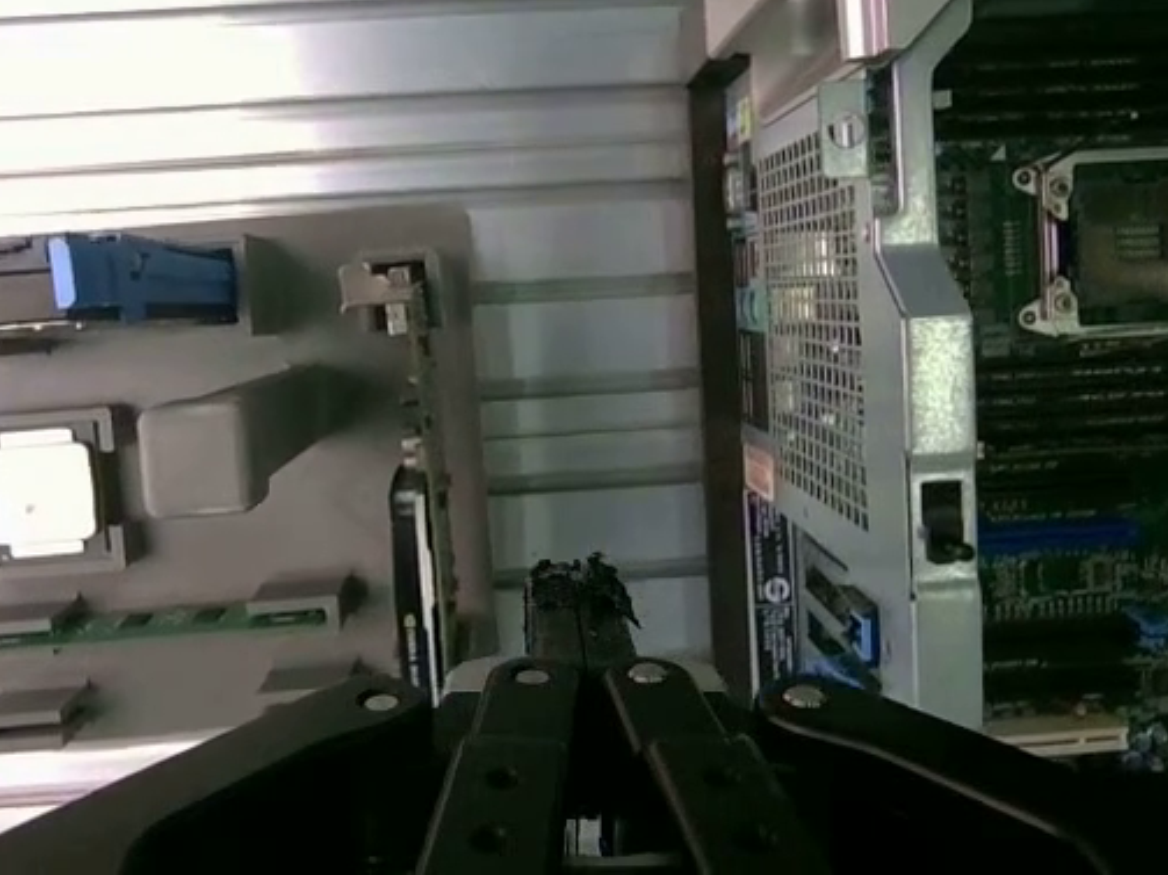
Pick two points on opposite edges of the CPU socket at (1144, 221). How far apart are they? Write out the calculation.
Actual size ≈ 7.4 cm
Endpoints: (1142, 149), (1149, 333)
Size in pixels = √((1149 − 1142)² + (333 − 149)²) = 184 px
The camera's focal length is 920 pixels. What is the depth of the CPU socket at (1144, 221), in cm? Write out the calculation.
Depth = focal length × actual size ÷ size in pixels = 920 × 7.4 ÷ 184 = 37.0 cm
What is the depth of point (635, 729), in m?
0.098
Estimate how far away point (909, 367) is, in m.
0.213
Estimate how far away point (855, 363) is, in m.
0.243
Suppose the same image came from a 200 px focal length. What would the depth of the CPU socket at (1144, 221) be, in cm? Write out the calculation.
Depth = focal length × actual size ÷ size in pixels = 200 × 7.4 ÷ 184 = 8.0 cm
